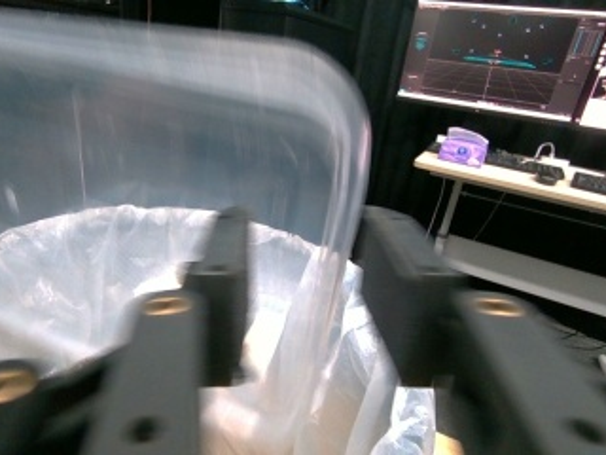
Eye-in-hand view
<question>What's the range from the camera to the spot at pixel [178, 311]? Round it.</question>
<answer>About 7 cm</answer>
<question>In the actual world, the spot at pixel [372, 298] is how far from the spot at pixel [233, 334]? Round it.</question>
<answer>About 3 cm</answer>
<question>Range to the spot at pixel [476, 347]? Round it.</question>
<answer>About 6 cm</answer>
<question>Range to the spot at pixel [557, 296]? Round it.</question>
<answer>About 162 cm</answer>
